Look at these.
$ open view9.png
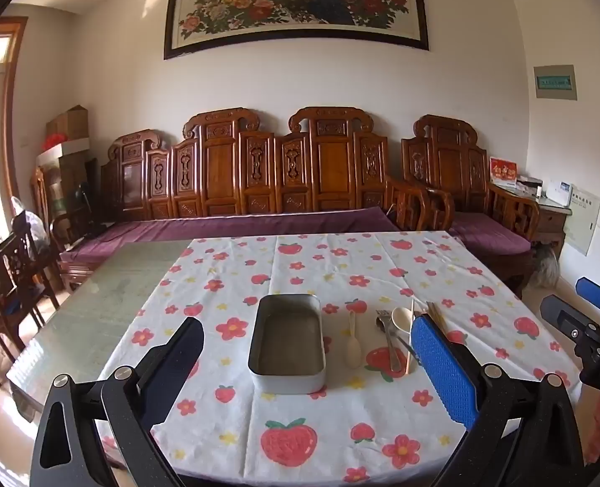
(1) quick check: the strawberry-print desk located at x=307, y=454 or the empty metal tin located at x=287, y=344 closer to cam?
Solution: The strawberry-print desk sits closer.
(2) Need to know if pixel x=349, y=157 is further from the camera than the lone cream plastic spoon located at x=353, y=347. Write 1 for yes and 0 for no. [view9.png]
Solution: 1
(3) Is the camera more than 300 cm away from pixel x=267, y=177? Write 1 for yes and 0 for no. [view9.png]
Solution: 0
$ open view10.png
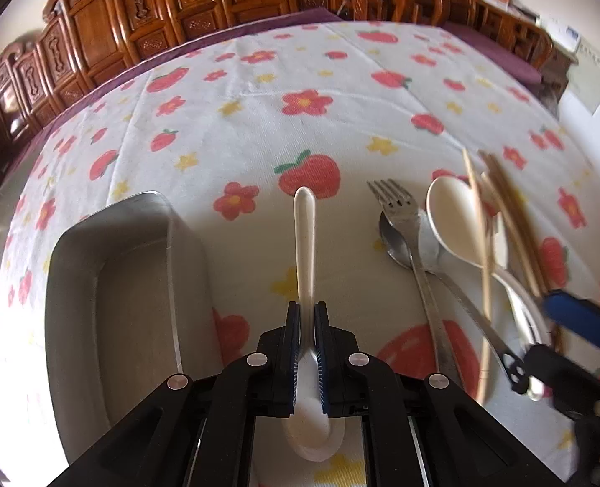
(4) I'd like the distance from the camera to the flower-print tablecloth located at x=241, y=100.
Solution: I'd estimate 26.1 cm.
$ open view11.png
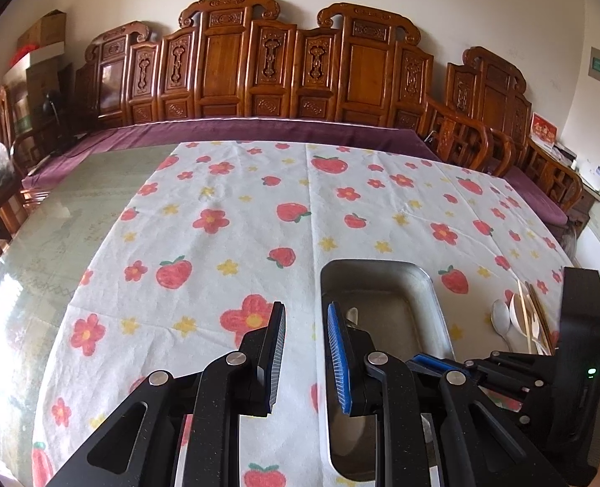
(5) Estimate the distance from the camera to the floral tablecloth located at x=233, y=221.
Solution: Looks like 38.0 cm.
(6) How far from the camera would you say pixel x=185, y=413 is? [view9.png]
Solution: It's roughly 31.8 cm from the lens.
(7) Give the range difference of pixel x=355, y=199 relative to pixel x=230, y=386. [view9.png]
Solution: Depth difference is 116.9 cm.
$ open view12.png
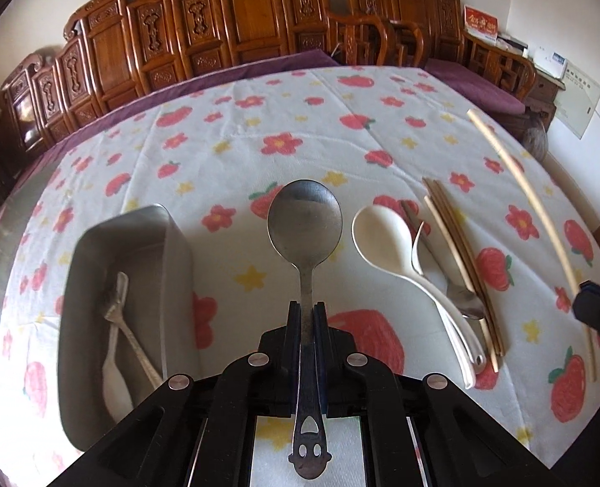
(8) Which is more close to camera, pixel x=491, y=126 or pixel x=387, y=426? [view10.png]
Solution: Pretty sure it's pixel x=387, y=426.
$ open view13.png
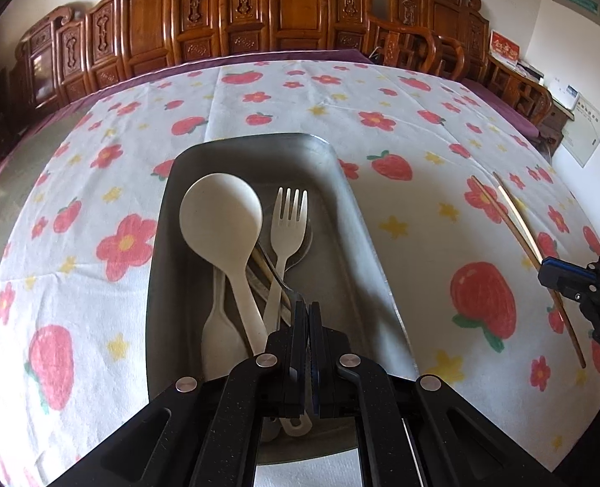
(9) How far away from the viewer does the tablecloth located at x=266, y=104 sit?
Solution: Somewhere near 33.8 cm.
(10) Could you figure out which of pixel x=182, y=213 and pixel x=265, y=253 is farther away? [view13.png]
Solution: Pixel x=265, y=253 lies farther out.
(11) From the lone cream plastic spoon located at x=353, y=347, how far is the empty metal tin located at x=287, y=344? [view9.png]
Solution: The distance is about 12.8 cm.
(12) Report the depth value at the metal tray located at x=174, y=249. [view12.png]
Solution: About 18.9 cm.
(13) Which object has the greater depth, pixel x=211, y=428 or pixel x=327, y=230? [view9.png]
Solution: Farther: pixel x=327, y=230
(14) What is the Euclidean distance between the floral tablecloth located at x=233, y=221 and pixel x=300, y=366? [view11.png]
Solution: The distance is about 23.7 cm.
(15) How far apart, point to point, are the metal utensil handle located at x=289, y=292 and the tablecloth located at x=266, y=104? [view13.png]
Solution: They're about 29.5 cm apart.
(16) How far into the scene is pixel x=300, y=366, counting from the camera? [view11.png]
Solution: 23.1 cm.
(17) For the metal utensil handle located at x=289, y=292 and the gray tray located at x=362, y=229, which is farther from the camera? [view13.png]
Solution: The metal utensil handle is the farther one.
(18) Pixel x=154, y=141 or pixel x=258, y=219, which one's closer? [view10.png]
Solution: That would be pixel x=258, y=219.
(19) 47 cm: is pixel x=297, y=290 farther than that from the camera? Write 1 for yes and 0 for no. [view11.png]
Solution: 0
